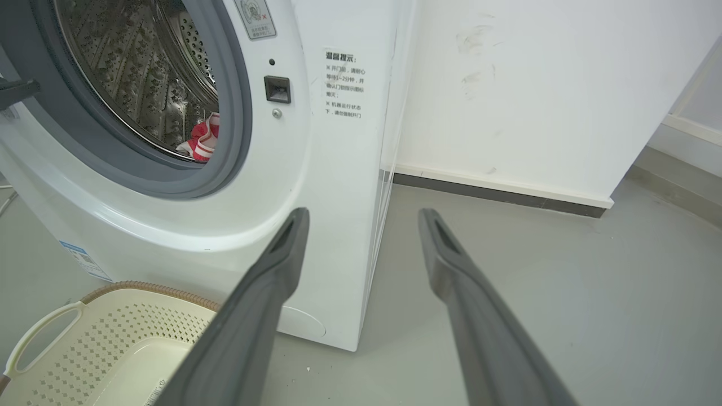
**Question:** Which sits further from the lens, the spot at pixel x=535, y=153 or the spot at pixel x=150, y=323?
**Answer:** The spot at pixel x=535, y=153 is the more distant one.

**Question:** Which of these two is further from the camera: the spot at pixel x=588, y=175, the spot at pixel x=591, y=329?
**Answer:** It's the spot at pixel x=588, y=175.

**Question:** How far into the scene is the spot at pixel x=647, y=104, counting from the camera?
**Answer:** Estimated at 65 centimetres.

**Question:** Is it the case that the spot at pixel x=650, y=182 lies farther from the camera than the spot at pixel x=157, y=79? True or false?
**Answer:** True.

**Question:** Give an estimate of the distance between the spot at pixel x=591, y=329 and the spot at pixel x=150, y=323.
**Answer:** It comes to 91 centimetres.

